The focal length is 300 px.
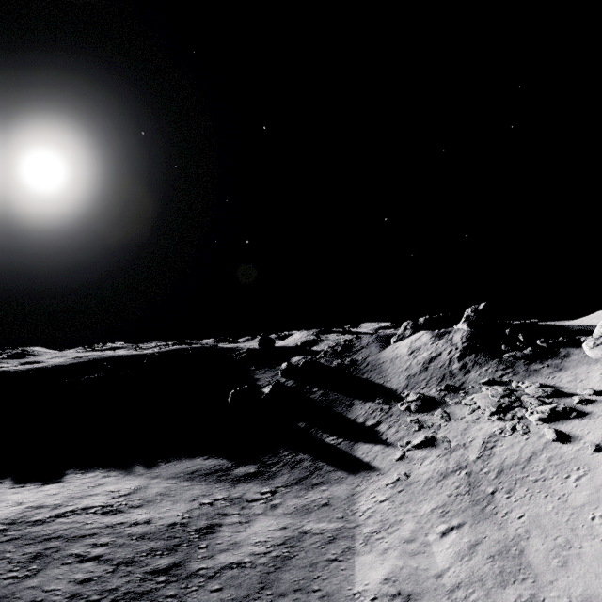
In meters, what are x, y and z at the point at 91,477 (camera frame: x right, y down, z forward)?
(-16.05, 13.52, 23.08)

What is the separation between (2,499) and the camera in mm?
20000

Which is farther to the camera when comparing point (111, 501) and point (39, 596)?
point (111, 501)

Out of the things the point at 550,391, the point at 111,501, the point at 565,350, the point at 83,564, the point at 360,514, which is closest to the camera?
the point at 83,564

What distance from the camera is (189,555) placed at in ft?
47.4

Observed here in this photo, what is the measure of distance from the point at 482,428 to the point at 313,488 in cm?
1260

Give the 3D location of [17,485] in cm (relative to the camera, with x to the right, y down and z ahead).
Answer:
(-2077, 1354, 2205)

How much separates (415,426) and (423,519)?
9.01 m

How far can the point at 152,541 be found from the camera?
1538cm

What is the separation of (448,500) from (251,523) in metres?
11.1

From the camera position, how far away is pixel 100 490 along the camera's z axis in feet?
68.3

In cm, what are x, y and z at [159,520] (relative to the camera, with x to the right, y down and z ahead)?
(-809, 1255, 1720)

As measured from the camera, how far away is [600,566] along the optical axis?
10.9 m

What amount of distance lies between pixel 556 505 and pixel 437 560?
6.17m

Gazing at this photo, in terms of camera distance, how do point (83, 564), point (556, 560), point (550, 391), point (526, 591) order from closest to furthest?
point (526, 591) < point (556, 560) < point (83, 564) < point (550, 391)

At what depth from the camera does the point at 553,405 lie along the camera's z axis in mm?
19766

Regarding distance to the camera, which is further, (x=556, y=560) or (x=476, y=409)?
(x=476, y=409)

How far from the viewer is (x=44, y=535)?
51.6 ft

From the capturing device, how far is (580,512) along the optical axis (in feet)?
43.5

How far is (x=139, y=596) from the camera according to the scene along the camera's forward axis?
1200 cm

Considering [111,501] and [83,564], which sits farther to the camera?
[111,501]

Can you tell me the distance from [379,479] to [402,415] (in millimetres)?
7864

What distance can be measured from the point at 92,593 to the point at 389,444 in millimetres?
19202
